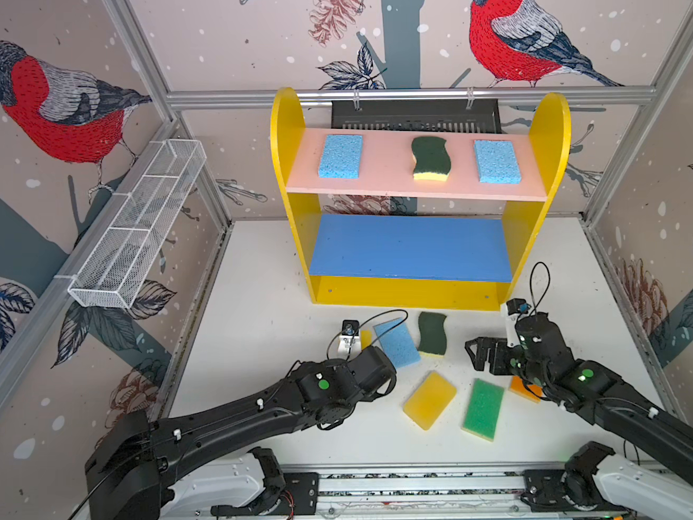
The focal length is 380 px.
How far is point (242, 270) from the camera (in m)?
1.109
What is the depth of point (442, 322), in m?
0.971
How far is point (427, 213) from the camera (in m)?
1.271
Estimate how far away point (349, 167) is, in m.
0.736
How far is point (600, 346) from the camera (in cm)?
95.1
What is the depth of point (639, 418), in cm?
51.4
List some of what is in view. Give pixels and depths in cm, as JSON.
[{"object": "yellow orange sponge", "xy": [432, 395], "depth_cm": 87.7}, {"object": "aluminium base rail", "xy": [329, 491], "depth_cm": 76.2}, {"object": "yellow shelf unit", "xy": [431, 260], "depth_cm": 94.2}]
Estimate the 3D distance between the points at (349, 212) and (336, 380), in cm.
73.5
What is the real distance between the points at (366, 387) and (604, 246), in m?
0.960
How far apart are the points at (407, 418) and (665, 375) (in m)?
0.651
